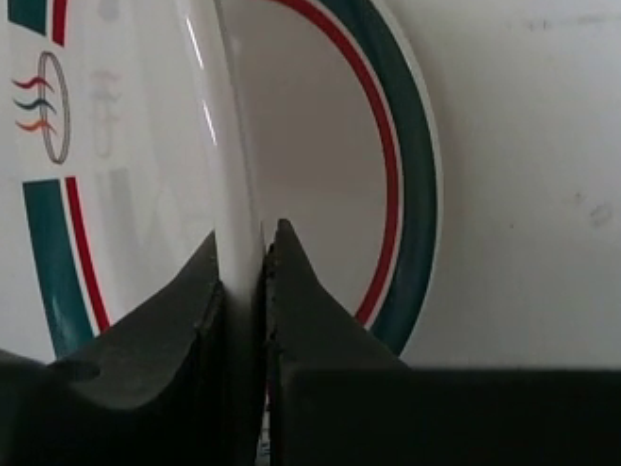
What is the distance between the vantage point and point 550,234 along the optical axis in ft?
0.724

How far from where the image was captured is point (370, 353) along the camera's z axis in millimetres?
86

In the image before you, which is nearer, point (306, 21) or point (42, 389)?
point (42, 389)

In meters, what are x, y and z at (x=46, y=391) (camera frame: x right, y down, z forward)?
(-0.015, 0.009, 0.041)

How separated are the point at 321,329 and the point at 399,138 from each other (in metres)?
0.150

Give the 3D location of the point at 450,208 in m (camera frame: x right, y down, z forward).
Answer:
(0.044, -0.008, 0.238)

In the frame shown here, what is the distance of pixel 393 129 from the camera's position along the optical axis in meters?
0.235

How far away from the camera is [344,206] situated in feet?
0.829

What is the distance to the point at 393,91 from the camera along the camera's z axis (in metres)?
0.231

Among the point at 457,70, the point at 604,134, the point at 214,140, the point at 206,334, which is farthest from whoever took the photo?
the point at 457,70

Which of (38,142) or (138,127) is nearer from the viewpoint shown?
(138,127)

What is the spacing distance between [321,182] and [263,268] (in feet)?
0.467

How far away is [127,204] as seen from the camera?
0.226m

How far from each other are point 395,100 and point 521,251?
0.197 ft

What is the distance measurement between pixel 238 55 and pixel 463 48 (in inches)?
3.36

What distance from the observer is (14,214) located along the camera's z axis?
37.9cm

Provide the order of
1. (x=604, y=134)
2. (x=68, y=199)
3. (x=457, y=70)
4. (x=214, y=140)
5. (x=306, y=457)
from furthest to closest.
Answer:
(x=68, y=199) → (x=457, y=70) → (x=604, y=134) → (x=214, y=140) → (x=306, y=457)

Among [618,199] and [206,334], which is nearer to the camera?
[206,334]

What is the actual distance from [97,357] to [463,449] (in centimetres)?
5.7

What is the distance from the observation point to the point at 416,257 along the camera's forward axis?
23.4cm

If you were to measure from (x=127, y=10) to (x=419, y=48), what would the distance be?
0.311 feet

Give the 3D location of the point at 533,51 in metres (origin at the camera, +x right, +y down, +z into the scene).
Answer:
(0.066, -0.054, 0.216)

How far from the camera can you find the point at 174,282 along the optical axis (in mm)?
110
